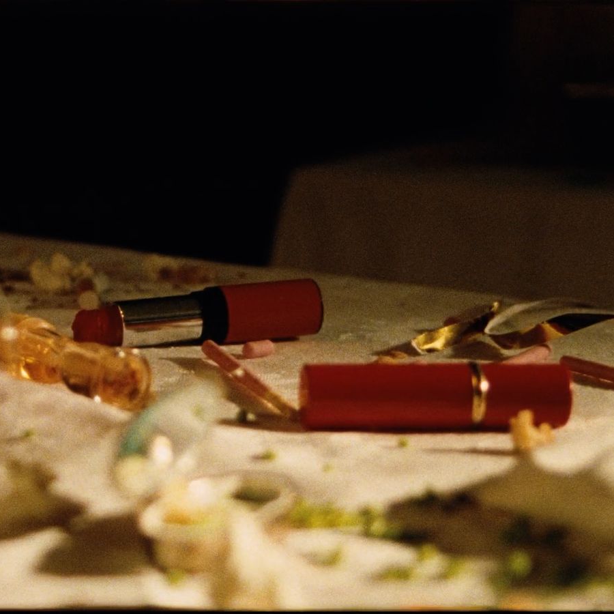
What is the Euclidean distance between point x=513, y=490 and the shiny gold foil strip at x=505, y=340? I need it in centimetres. 14.7 cm
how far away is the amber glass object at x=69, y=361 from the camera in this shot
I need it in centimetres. 54.5 cm
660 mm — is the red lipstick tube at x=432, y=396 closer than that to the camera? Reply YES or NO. YES
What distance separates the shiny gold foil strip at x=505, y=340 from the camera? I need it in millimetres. 608 mm
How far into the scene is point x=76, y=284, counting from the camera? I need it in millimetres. 691 mm
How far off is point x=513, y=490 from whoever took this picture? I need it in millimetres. 468 mm
